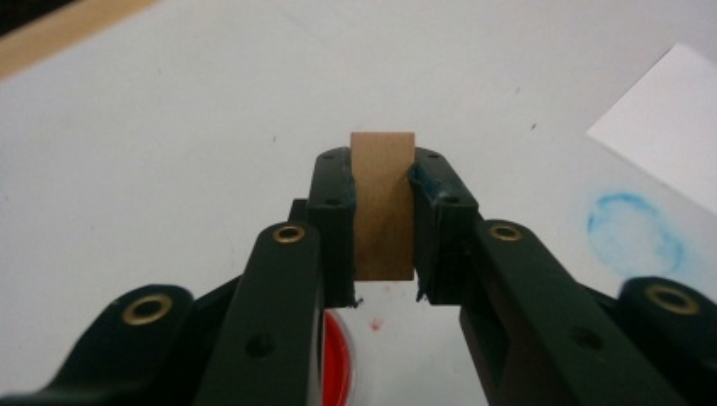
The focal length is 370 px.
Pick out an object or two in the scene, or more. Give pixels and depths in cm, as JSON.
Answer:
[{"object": "small brown wooden block", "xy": [384, 203], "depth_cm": 9.8}, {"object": "red disc", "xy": [339, 356], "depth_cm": 16.2}]

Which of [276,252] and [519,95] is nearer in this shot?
[276,252]

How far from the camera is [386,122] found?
0.778 feet

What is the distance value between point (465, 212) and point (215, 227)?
0.17 m

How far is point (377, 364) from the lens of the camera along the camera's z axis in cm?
17.3

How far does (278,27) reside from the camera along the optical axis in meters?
0.29

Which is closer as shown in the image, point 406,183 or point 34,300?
point 406,183

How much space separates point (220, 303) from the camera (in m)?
0.07

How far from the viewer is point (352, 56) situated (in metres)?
0.27

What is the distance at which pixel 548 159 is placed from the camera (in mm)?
216

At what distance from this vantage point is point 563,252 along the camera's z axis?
19.0 cm

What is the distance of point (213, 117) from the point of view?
25.1cm

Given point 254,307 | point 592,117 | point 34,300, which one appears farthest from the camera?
point 592,117

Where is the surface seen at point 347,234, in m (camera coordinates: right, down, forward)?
(-0.002, 0.007, 0.080)

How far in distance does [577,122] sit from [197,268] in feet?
0.79

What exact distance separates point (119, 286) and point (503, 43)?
29.3 centimetres

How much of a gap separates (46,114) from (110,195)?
101mm

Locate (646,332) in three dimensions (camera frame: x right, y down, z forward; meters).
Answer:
(0.047, 0.021, 0.059)
